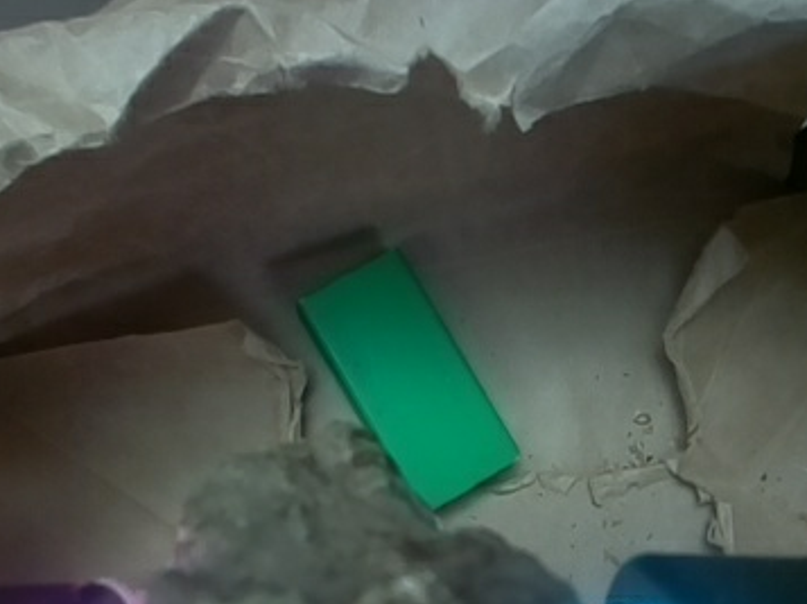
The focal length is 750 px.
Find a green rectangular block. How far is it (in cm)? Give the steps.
Location: (408, 378)
Endpoints: (351, 404), (456, 342)
Span in pixels = √((456 − 351)² + (404 − 342)²) = 122 px
True span ≈ 3.1 cm
Depth = focal length × true span ÷ span in pixels = 750 × 3.1 ÷ 122 = 19.1 cm
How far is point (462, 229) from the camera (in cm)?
20.6
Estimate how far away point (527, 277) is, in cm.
20.5
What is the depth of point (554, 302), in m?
0.204
